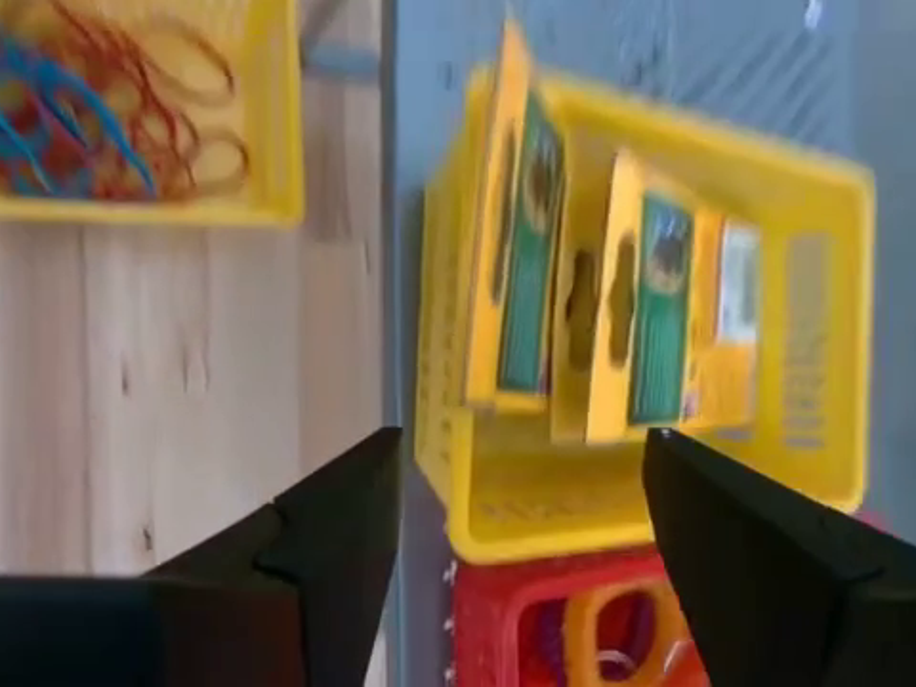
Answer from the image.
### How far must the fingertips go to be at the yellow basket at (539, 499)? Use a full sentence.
The gap from the gripper tips to the yellow basket at (539, 499) is around 59mm.

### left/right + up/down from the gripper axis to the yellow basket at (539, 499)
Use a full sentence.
The alignment correction needed for the yellow basket at (539, 499) in the gripper frame is 9mm right and 39mm down.

